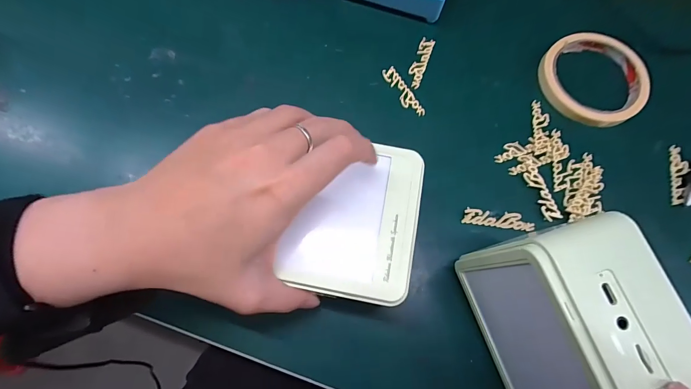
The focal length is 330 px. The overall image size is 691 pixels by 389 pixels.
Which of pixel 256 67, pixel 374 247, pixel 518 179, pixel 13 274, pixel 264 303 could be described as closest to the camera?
pixel 13 274

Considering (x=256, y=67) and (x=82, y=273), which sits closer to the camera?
(x=82, y=273)

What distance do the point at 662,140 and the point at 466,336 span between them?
0.832ft

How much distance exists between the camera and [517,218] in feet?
0.858

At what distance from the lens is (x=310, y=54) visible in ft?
1.034

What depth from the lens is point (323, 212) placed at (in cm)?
21.6

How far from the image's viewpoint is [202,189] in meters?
0.164

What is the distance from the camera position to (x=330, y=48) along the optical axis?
31.7 cm

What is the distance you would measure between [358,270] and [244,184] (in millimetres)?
86

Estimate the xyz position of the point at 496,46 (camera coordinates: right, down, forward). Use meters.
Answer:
(0.149, -0.146, 0.330)

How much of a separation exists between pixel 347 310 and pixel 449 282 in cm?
8.1

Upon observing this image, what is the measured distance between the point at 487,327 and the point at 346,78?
0.233 meters

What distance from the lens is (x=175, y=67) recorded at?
0.997 ft

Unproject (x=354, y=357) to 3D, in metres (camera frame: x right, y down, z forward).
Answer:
(0.007, 0.123, 0.251)

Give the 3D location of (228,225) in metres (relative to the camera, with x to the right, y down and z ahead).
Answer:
(-0.058, 0.015, 0.164)

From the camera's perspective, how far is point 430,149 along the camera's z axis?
0.945 feet

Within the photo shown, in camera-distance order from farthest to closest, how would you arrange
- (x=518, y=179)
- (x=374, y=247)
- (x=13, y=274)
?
(x=518, y=179) > (x=374, y=247) > (x=13, y=274)

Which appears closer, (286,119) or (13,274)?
(13,274)

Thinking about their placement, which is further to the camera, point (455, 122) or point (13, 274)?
point (455, 122)

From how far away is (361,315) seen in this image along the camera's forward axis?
0.847 feet

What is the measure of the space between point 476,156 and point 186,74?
0.268m

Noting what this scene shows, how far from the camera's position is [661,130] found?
0.979ft

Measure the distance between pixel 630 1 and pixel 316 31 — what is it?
0.581 metres
